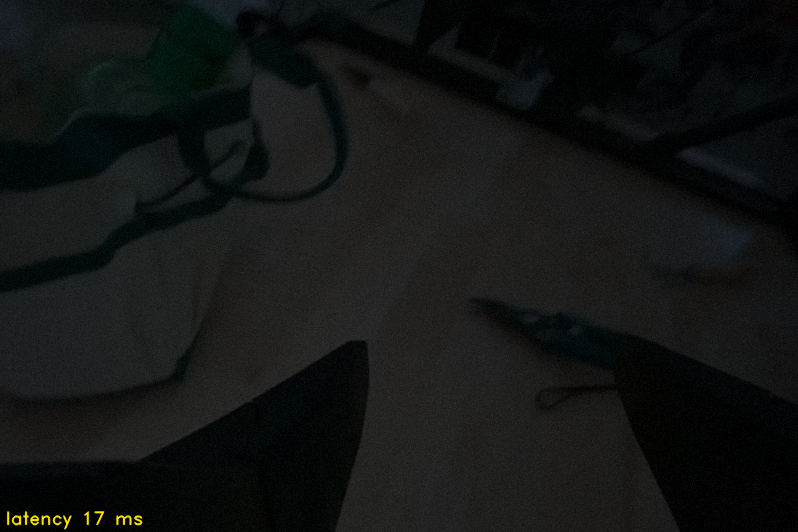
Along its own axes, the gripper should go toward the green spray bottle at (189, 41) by 143 millimetres to the left and 83 millimetres up.
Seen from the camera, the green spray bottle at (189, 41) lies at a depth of 246 millimetres.
